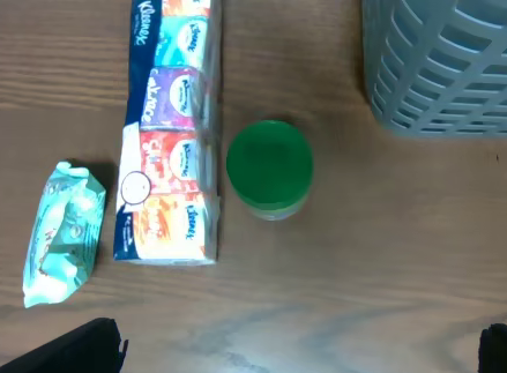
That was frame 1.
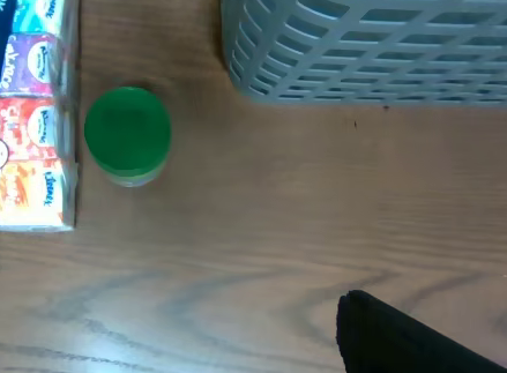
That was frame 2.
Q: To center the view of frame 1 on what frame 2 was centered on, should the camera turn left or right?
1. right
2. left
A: 1. right
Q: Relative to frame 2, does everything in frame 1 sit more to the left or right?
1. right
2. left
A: 1. right
